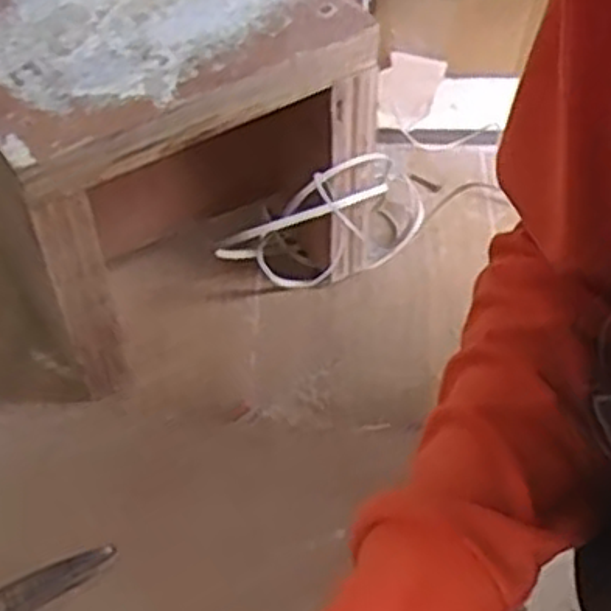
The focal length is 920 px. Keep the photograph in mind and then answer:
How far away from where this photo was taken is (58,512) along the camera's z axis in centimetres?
57.9

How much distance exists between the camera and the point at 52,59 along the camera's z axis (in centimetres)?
57.5

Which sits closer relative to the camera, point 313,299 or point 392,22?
point 313,299

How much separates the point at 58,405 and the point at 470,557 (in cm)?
45.6

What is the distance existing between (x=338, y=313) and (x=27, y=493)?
28.0 centimetres

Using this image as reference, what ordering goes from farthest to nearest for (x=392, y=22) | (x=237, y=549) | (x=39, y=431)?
(x=392, y=22)
(x=39, y=431)
(x=237, y=549)

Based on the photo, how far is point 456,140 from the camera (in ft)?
2.836

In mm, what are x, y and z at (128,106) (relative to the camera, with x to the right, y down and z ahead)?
(-103, -115, 544)

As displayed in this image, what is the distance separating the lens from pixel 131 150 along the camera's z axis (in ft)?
1.795

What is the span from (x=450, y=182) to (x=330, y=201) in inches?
8.44

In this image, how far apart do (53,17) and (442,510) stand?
1.462 ft

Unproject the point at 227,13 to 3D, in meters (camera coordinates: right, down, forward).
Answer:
(-0.049, -0.187, 0.600)

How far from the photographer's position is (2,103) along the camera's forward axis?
0.552 metres

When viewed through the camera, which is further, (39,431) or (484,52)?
(484,52)

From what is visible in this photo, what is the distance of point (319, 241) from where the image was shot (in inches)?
30.57

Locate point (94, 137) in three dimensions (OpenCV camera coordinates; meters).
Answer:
(-0.119, -0.095, 0.530)

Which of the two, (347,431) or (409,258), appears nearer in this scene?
(347,431)

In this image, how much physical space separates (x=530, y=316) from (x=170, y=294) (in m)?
0.451

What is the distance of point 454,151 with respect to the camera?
33.66 inches

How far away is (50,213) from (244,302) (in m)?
0.234

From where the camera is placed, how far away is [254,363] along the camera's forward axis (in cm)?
70.7

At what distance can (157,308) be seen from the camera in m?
0.739

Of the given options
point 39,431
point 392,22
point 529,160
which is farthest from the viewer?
point 392,22
